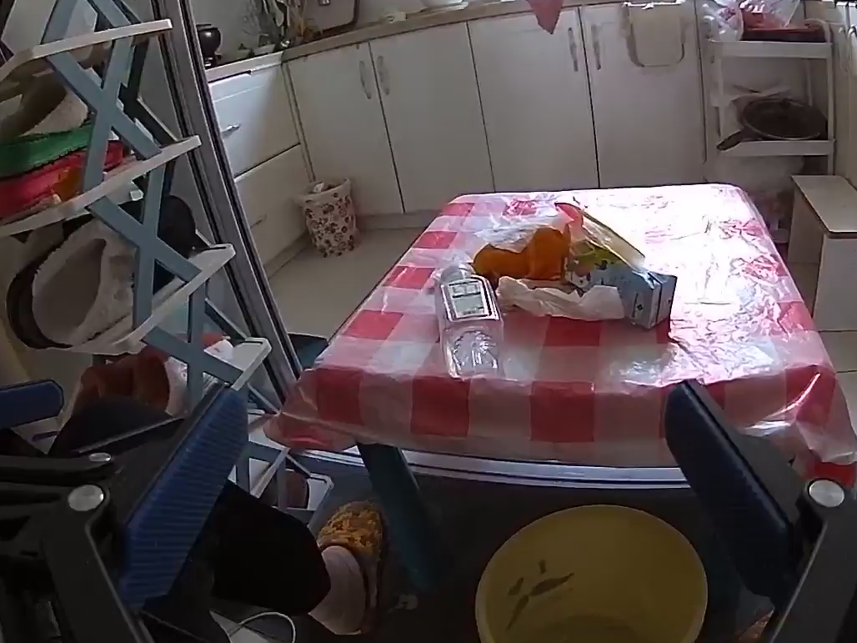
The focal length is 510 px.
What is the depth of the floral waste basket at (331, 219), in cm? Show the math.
Actual span ≈ 27.4 cm
Opposite edges: (322, 182), (334, 255)
Span in pixels = √((334 - 322)² + (255 - 182)²) = 74 px
Distance from the camera = focal length · actual span / span in pixels = 510 · 27.4 / 74 = 188.8 cm
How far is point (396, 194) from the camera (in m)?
1.918
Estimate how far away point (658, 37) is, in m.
1.313
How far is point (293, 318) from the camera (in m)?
1.501
